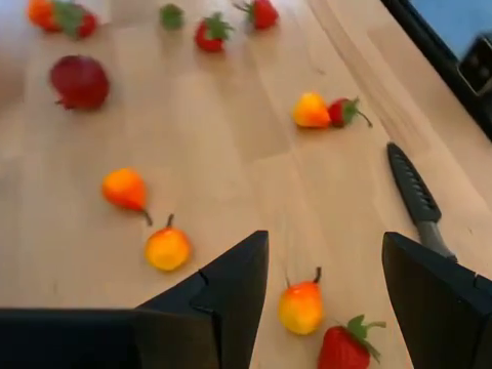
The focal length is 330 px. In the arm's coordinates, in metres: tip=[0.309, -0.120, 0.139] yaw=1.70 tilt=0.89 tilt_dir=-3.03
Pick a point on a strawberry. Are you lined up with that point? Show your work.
Strawberry: at (347, 346)
Where the gripper would land, going straight down: (307, 316)
Gap right in the image ≈ 0.026 m
Gap up in the image ≈ -0.017 m
Image right, in the arm's axes = (cos(yaw), sin(yaw)) = (cos(1.70), sin(1.70)) = (-0.129, 0.992)
Image up, in the arm's axes = (-sin(yaw), cos(yaw)) = (-0.992, -0.129)
Move = gap right * image right + gap up * image up = 0.026 * (-0.129, 0.992) + (-0.017) * (-0.992, -0.129) = (0.014, 0.028) m
Goal = tip + move = (0.309, -0.120) + (0.014, 0.028) = (0.323, -0.092) m
Length of the move = sqrt(0.014^2 + 0.028^2) = 0.031 m
Lined up (within 0.02 m)? 0.031 >= 0.02, so no
